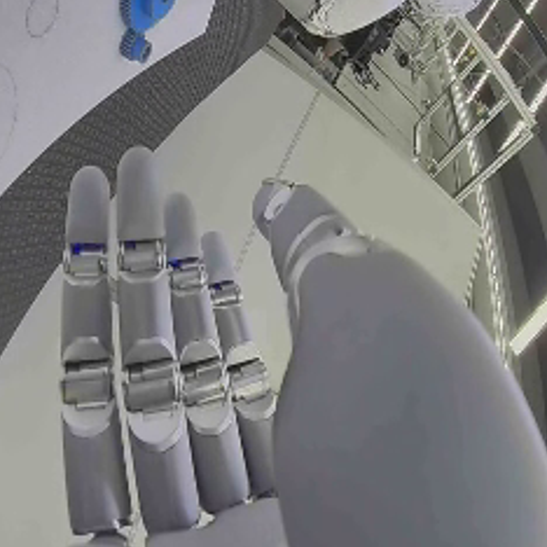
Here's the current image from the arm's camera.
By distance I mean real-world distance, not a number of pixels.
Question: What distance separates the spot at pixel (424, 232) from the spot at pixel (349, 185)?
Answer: My estimate is 367 millimeters.

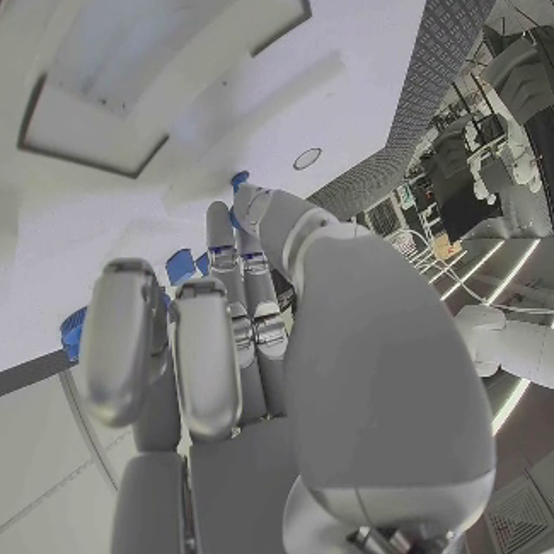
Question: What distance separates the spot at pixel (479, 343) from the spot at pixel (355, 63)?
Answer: My estimate is 458 millimeters.

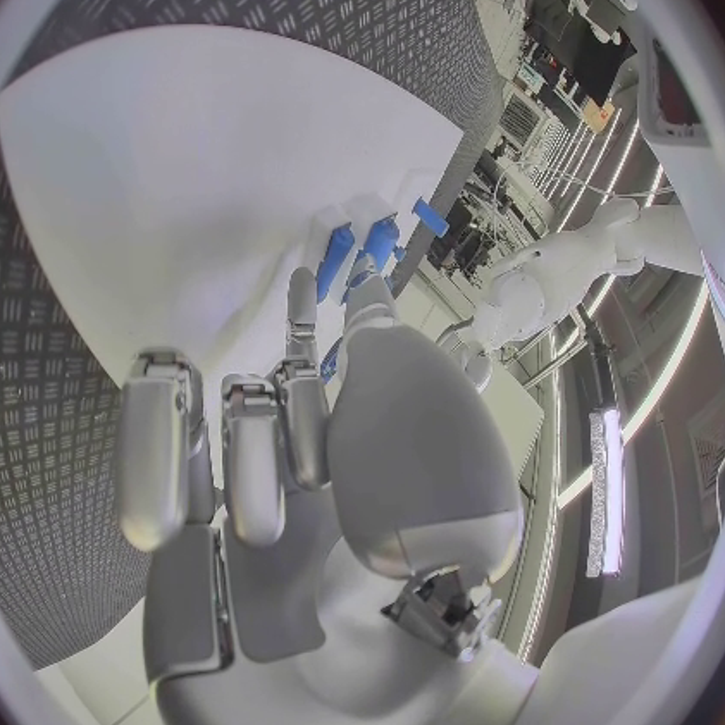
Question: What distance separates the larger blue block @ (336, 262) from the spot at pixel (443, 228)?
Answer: My estimate is 170 millimeters.

